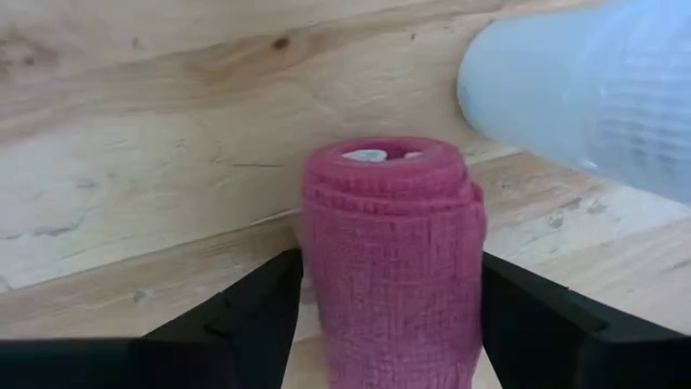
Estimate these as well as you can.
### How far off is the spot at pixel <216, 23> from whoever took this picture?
It's 82 mm away.

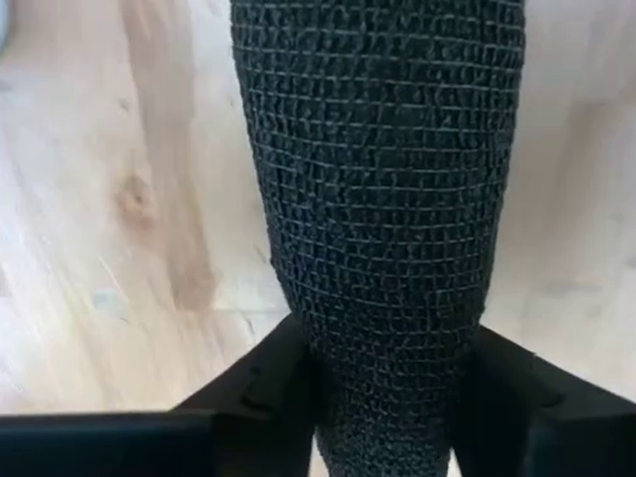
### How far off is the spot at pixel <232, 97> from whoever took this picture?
It's 100 mm away.

